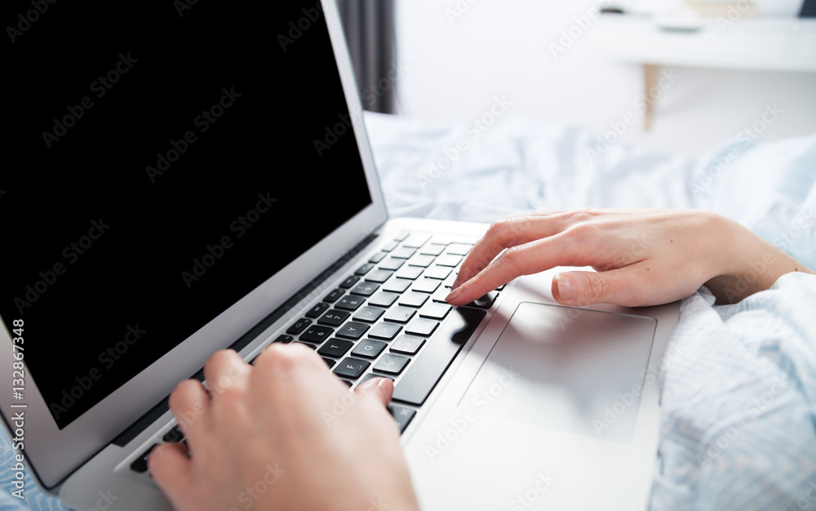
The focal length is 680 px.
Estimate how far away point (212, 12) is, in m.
0.370
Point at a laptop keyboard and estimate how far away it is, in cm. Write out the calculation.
Location: (388, 324)
Edges: (137, 471), (470, 246)
Apparent span = sqrt((470 - 137)^2 + (471 - 246)^2) = 402 px
Physical span ≈ 22.5 cm
Distance from the camera = focal length * physical span / apparent span = 680 * 22.5 / 402 = 38.1 cm
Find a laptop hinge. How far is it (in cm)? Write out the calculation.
Location: (246, 339)
Edges: (116, 445), (375, 234)
Apparent span = sqrt((375 - 116)^2 + (445 - 234)^2) = 334 px
Physical span ≈ 18.6 cm
Distance from the camera = focal length * physical span / apparent span = 680 * 18.6 / 334 = 37.9 cm
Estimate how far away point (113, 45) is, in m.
0.323
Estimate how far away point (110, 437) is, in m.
0.312
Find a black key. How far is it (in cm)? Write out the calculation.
Location: (437, 356)
Edges: (402, 401), (474, 308)
Apparent span = sqrt((474 - 402)^2 + (401 - 308)^2) = 118 px
Physical span ≈ 6.0 cm
Distance from the camera = focal length * physical span / apparent span = 680 * 6.0 / 118 = 34.6 cm
